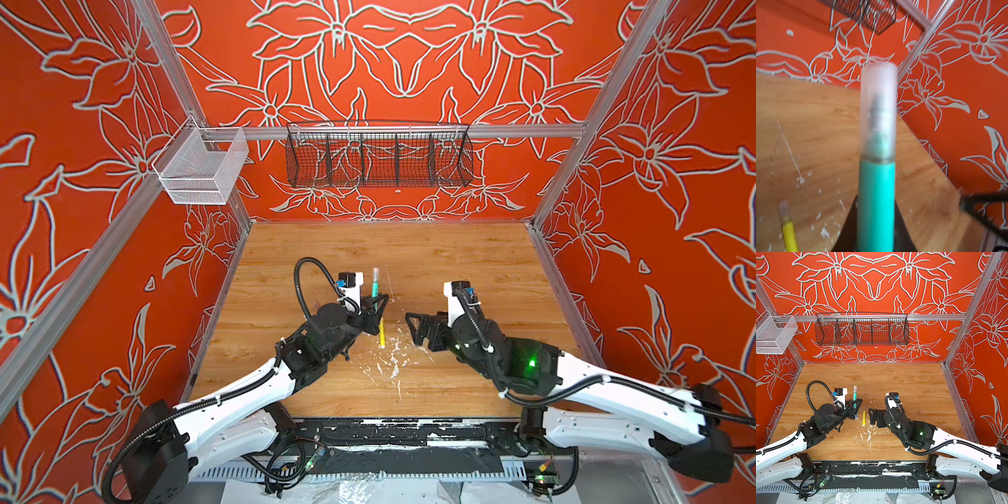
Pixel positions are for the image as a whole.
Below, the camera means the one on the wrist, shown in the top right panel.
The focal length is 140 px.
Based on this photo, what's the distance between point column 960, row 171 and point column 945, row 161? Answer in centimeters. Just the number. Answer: 7.1
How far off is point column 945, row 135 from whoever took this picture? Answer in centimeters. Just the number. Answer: 71.2
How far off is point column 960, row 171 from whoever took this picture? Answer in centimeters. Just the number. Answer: 67.9
